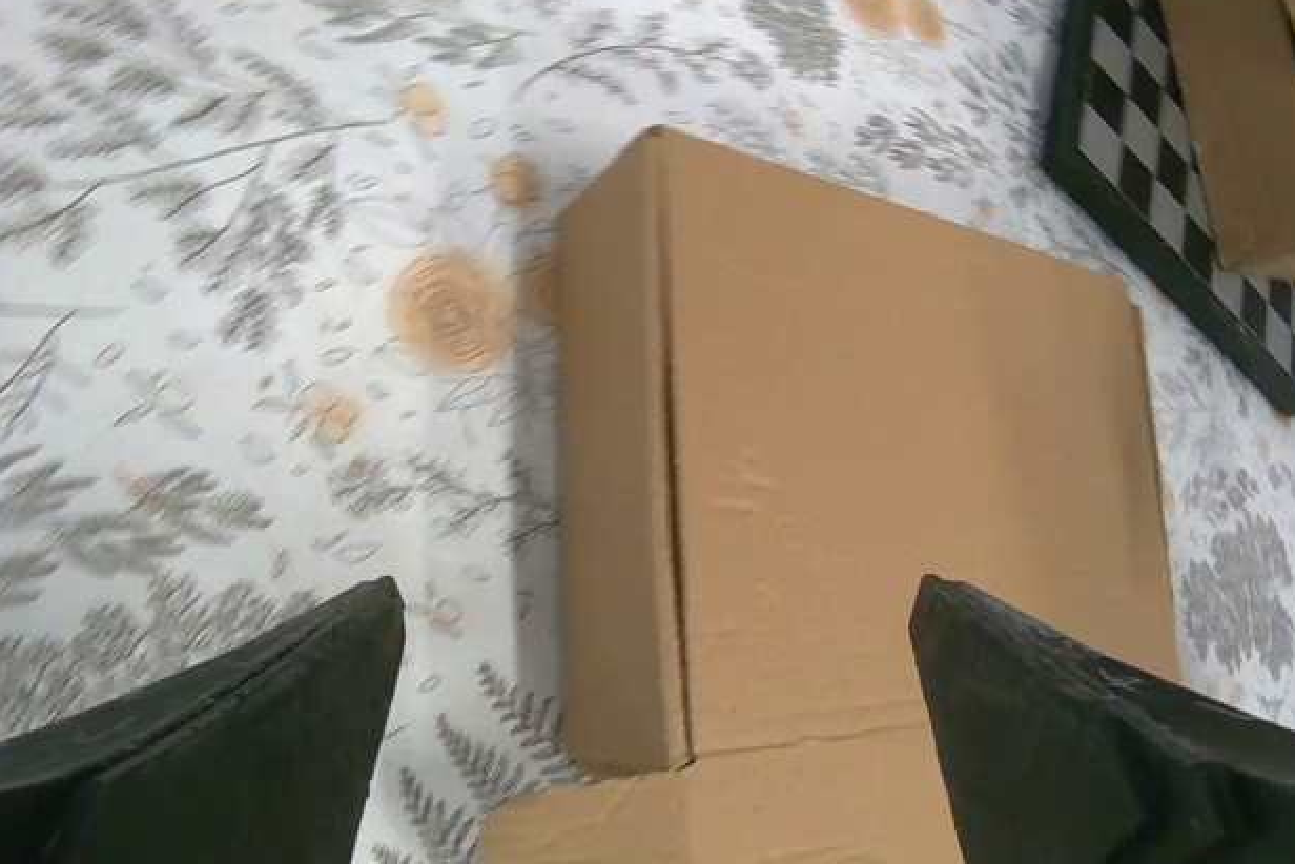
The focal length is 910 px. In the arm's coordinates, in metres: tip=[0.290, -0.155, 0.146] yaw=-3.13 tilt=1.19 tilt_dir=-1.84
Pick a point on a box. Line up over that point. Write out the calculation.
Box: at (856, 423)
Spot straight below the gripper: (393, 641)
Error right in the picture ≈ 0.123 m
Error up in the picture ≈ 0.070 m
Picture right, in the arm's axes = (cos(yaw), sin(yaw)) = (cos(-3.13), sin(-3.13)) = (-1.000, -0.012)
Picture up, in the arm's axes = (-sin(yaw), cos(yaw)) = (0.012, -1.000)
Move = error right × picture right + error up × picture up = 0.123 × (-1.000, -0.012) + 0.070 × (0.012, -1.000) = (-0.122, -0.071) m
New position = tip + move = (0.290, -0.155) + (-0.122, -0.071) = (0.168, -0.226) m
Distance to move = √((-0.122)² + (-0.071)²) = 0.141 m
Lined up already (within 0.02 m)? 0.141 ≥ 0.02, so no
